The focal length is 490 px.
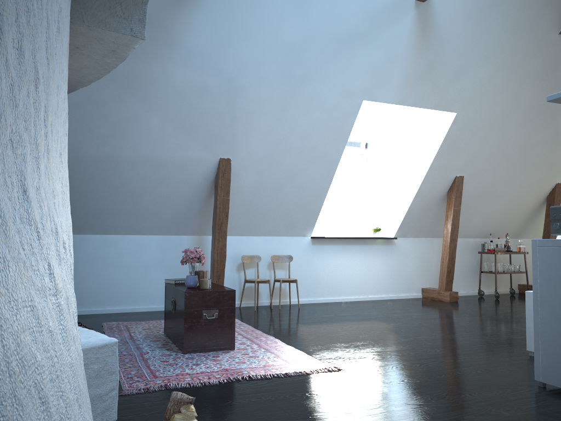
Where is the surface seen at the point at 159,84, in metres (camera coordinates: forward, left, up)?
(4.98, 1.24, 1.29)

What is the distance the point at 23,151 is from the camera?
1.84 feet

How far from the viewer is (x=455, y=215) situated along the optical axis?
7.20 m

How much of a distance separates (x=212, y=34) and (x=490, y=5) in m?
3.20

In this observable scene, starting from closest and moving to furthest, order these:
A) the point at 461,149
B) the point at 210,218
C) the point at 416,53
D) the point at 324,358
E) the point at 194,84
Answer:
1. the point at 324,358
2. the point at 194,84
3. the point at 416,53
4. the point at 210,218
5. the point at 461,149

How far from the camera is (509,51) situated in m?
6.03

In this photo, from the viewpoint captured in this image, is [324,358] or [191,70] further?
[191,70]

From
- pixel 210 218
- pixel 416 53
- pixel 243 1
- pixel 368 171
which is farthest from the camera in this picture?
pixel 368 171

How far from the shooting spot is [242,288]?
6.42 meters

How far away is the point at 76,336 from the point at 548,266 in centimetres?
302

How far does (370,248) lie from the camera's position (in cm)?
741

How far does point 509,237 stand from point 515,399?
221 inches

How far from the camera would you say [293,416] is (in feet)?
8.21

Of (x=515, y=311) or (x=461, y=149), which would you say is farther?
(x=461, y=149)

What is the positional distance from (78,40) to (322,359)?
307 cm

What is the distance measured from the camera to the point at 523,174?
7.57 metres

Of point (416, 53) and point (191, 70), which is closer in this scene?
point (191, 70)

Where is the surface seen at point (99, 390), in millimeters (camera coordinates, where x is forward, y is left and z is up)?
(1181, 439, -438)

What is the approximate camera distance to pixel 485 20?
5.65m

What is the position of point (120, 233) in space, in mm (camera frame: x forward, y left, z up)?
(5996, 1978, -281)

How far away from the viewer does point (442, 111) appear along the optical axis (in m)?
6.33

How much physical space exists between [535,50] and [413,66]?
172 centimetres

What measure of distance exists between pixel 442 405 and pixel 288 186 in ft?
13.1
